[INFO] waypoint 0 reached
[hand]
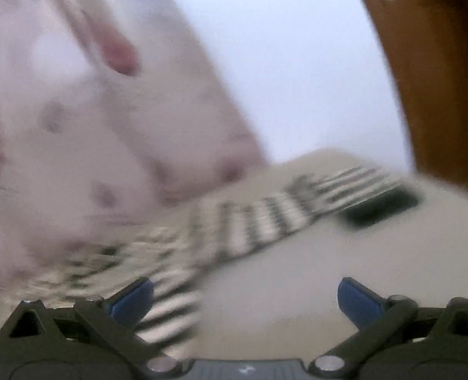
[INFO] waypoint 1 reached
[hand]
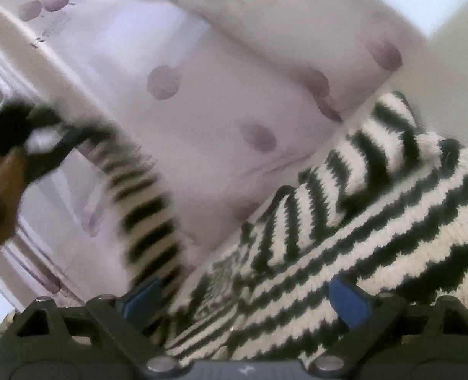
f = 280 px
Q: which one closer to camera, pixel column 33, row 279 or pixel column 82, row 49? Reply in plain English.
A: It's pixel column 82, row 49.
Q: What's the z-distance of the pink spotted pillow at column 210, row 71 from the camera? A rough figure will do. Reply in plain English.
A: Estimated at 53 cm.
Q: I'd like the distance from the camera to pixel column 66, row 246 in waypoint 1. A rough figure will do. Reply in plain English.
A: Depth: 72 cm.
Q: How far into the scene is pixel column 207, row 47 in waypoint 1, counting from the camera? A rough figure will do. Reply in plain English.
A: I'd estimate 51 cm.
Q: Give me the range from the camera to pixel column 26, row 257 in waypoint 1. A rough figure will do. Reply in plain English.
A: Maybe 74 cm.
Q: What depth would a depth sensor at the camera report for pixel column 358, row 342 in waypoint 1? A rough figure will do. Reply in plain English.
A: About 6 cm.
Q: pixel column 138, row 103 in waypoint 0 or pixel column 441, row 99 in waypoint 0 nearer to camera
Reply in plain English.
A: Looks like pixel column 138, row 103 in waypoint 0.
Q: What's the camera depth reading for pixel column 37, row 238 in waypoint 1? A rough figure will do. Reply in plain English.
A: Pixel column 37, row 238 in waypoint 1 sits about 72 cm away.
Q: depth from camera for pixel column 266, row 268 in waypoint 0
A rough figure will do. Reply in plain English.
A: Approximately 34 cm.
